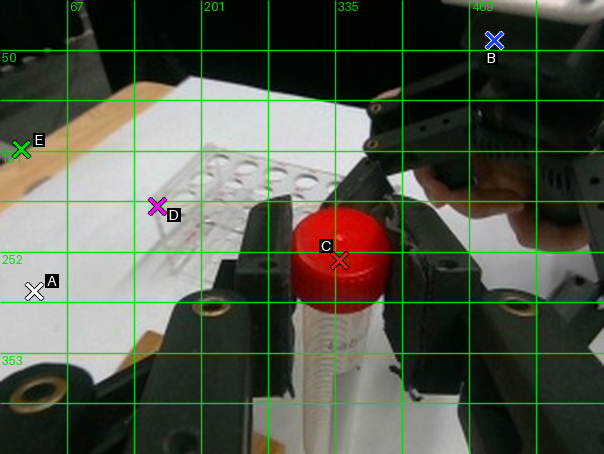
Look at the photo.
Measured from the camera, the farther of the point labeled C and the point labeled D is the point labeled D.
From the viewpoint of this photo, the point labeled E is 1601 millimetres away.
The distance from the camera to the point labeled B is 166 millimetres.
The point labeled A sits 342 millimetres from the camera.
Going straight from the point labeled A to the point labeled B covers 347 millimetres.
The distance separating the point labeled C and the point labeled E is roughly 1843 millimetres.
